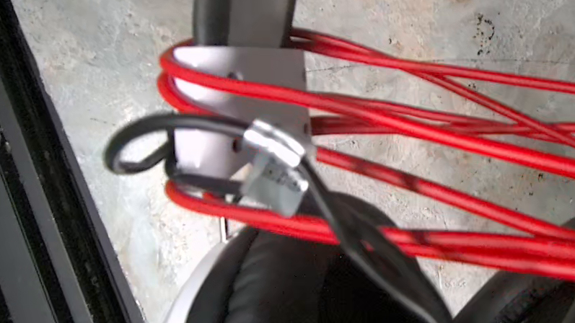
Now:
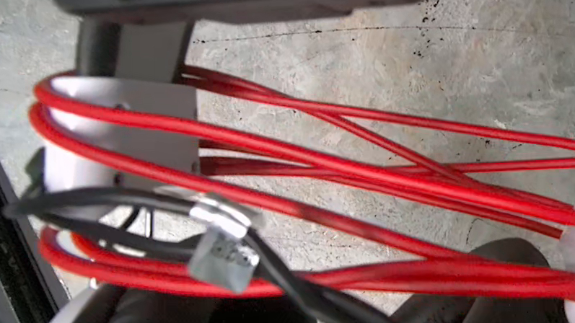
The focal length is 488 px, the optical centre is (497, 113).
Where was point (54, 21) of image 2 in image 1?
[138, 55]
